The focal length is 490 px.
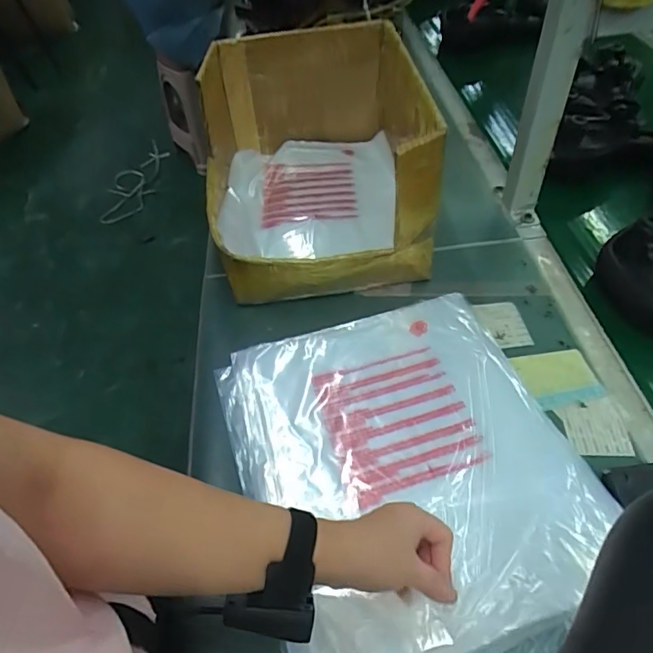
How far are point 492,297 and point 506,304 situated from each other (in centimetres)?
2.2

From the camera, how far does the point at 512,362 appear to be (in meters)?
0.61

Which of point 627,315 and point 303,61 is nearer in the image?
point 627,315

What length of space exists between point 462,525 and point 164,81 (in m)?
1.63

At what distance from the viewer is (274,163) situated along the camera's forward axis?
2.844 feet

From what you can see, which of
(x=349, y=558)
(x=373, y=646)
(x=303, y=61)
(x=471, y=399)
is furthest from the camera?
(x=303, y=61)

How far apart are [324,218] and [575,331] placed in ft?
1.32

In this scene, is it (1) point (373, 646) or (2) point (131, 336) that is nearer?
(1) point (373, 646)

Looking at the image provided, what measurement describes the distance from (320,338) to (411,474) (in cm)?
21.8

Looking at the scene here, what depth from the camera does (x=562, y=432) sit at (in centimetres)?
54.8

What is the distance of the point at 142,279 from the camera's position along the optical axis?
1.60 m

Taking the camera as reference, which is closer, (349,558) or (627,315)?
(349,558)

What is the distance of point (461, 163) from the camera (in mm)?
860

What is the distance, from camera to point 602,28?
1.792ft

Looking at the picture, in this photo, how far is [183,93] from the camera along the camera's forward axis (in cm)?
154.2

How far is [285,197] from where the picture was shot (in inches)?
32.72

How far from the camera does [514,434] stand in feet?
1.80

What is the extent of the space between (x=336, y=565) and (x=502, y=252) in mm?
527

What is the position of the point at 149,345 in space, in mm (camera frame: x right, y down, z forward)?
(-538, 58, 1490)

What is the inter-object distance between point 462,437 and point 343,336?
0.658ft

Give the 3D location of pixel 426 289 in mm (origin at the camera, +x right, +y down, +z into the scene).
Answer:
(143, -53, 702)

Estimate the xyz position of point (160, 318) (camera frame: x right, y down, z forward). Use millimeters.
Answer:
(-509, -24, 1505)

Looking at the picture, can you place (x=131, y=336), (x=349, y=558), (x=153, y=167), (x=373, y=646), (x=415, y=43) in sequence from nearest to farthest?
(x=349, y=558) → (x=373, y=646) → (x=415, y=43) → (x=131, y=336) → (x=153, y=167)
